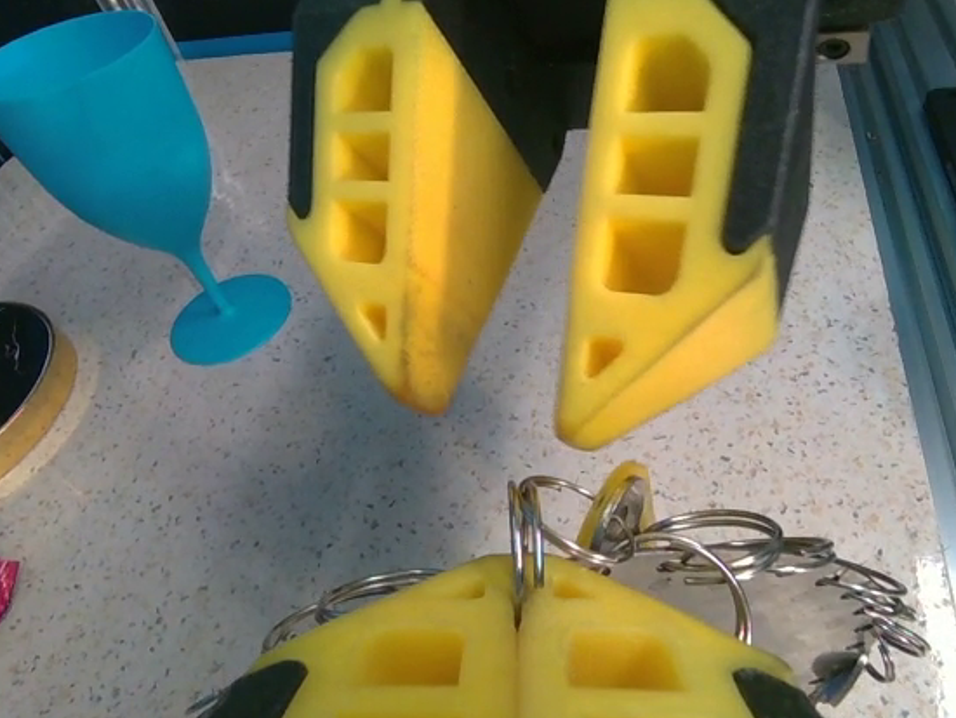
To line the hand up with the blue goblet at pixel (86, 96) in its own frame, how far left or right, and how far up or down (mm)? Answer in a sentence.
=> The sideways and vertical offset from the gripper's axis to the blue goblet at pixel (86, 96) is 173 millimeters left and 41 millimeters up.
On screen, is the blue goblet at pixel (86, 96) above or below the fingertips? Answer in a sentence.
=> The blue goblet at pixel (86, 96) appears above the fingertips in the image.
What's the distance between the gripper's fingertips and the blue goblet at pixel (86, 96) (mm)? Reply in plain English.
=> Straight-line range from the fingertips to the blue goblet at pixel (86, 96): 275 millimeters.
